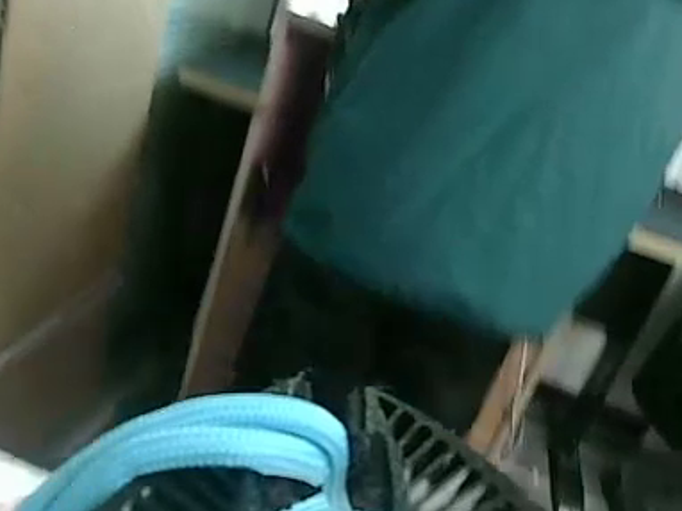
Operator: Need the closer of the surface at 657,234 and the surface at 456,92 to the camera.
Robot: The surface at 456,92
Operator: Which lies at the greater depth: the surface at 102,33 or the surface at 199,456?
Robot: The surface at 102,33
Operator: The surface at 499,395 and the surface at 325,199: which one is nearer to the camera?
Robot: The surface at 325,199
